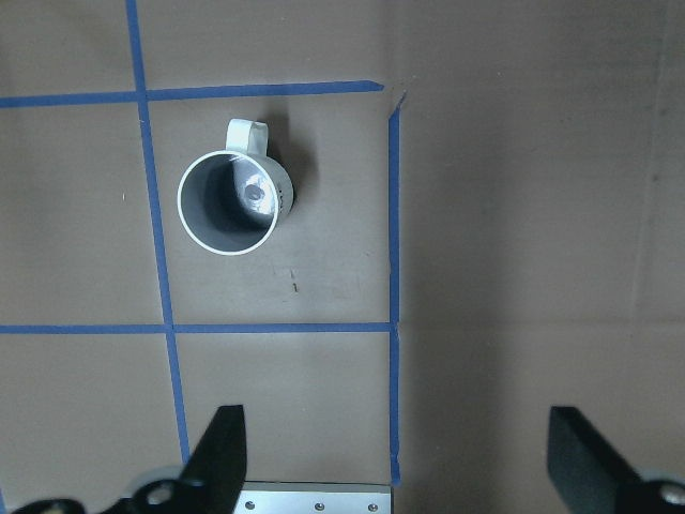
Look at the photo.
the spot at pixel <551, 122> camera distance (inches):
18.2
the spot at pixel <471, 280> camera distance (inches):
19.8
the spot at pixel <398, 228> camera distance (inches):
19.4
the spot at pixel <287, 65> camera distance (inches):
18.2
